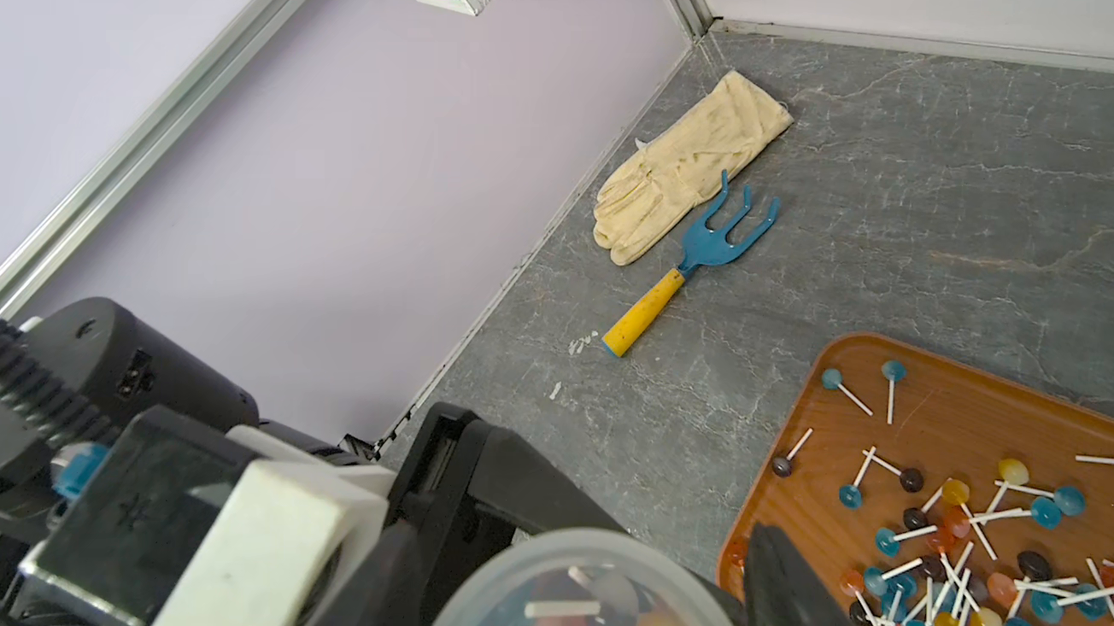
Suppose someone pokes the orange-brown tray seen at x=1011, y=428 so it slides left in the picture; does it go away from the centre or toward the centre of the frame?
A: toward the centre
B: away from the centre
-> A
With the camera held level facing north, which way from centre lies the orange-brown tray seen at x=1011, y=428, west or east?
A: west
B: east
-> B
